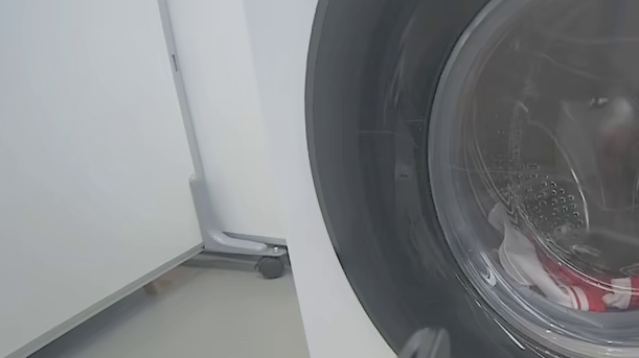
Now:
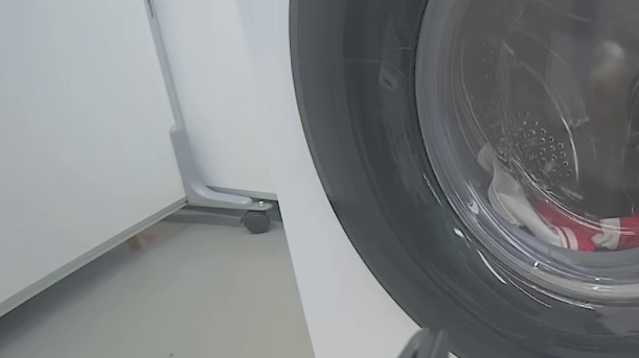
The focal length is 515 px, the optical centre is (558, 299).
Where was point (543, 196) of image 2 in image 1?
[553, 255]
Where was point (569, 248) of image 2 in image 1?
[580, 309]
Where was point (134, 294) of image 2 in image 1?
[147, 340]
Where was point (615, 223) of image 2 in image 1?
[626, 284]
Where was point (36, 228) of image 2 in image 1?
[54, 275]
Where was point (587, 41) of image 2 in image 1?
[598, 98]
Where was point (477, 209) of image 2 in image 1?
[490, 276]
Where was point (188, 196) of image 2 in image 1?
[205, 242]
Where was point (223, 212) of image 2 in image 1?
[238, 257]
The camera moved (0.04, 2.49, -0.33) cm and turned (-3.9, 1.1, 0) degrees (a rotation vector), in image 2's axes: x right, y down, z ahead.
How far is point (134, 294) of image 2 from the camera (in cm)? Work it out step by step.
Same point in image 1: (147, 340)
Lens distortion: too large to triangulate
Depth by eye: about 98.3 cm
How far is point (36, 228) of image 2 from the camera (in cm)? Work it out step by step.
Same point in image 1: (54, 275)
Lens distortion: too large to triangulate
Depth by eye: about 85.2 cm
